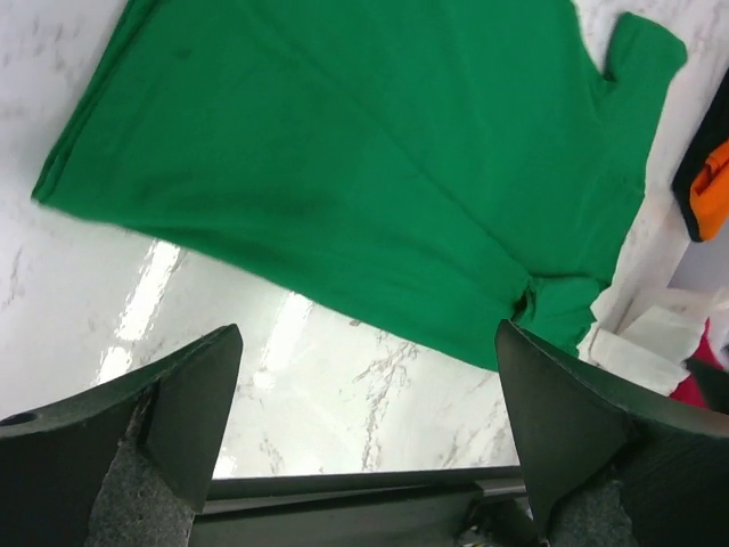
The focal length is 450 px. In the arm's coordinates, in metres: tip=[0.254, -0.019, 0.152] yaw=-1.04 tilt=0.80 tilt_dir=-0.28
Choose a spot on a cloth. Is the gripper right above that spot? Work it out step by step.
Cloth: pixel (424, 165)
Going straight down, the gripper lands at: (225, 240)
Error right in the image ≈ 0.153 m
Error up in the image ≈ 0.028 m
Image right, in the arm's axes = (cos(yaw), sin(yaw)) = (cos(-1.04), sin(-1.04)) = (0.506, -0.862)
Image up, in the arm's axes = (-sin(yaw), cos(yaw)) = (0.862, 0.506)
Move = error right · image right + error up · image up = 0.153 · (0.506, -0.862) + 0.028 · (0.862, 0.506) = (0.102, -0.118) m
New position = tip + move = (0.254, -0.019) + (0.102, -0.118) = (0.356, -0.137) m
Length of the move = √(0.102² + (-0.118)²) = 0.156 m
Lined up (within 0.02 m)? 0.156 ≥ 0.02, so no
